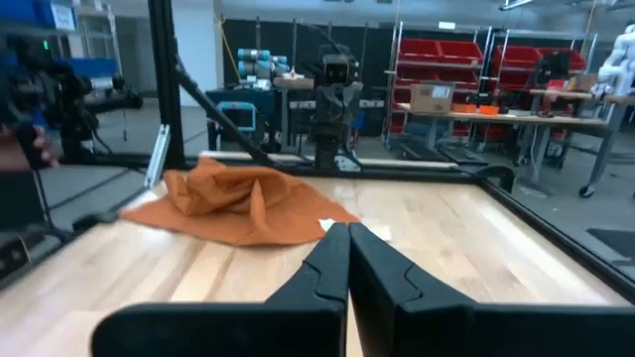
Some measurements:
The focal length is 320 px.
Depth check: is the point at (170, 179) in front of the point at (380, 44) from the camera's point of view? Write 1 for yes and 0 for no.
1

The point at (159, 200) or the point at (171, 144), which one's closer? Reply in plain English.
Looks like the point at (159, 200).

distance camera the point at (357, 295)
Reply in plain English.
I'd say 87 millimeters.

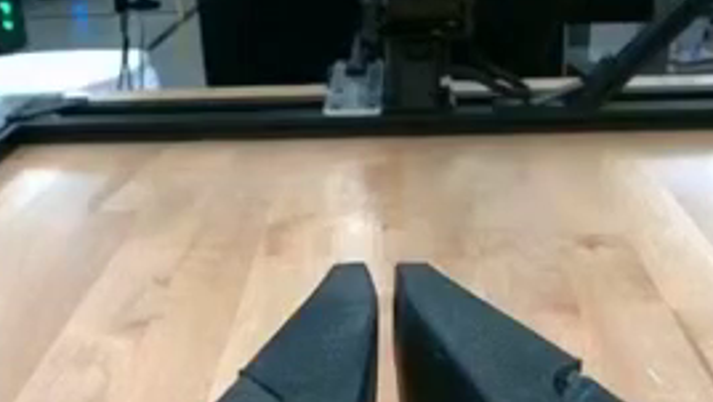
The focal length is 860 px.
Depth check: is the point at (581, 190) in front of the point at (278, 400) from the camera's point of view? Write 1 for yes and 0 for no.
0

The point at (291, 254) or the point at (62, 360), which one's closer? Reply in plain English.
Looks like the point at (62, 360).

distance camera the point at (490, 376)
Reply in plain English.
I'd say 77 millimeters.

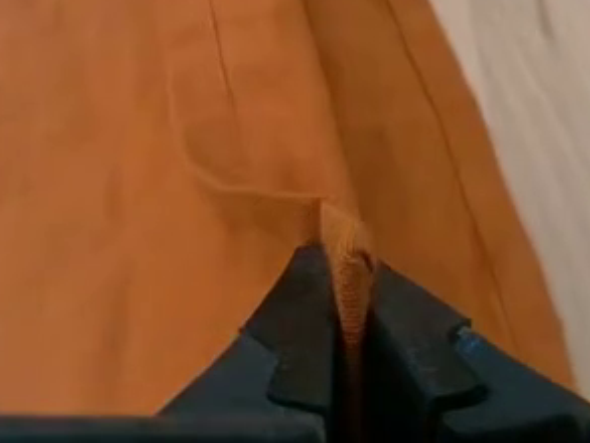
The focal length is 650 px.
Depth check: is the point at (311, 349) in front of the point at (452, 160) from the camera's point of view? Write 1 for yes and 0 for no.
1

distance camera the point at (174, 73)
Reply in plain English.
I'd say 205 millimeters.

